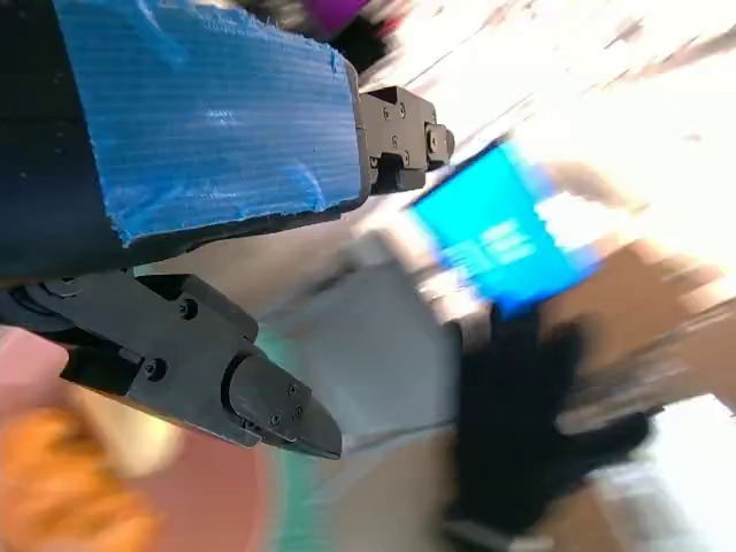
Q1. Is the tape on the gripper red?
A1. No, it's blue.

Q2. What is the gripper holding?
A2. The gripper doesn't appear to be holding anything; its jaws are open and empty.

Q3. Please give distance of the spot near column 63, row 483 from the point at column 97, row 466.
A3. Approximately 0.022 m.

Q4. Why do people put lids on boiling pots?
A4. A lid traps heat, so the water boils faster and uses less energy.

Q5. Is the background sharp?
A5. No, the background is heavily blurred, while the gripper is in clear focus.

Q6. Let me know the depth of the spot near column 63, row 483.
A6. Close to 0.230 m.

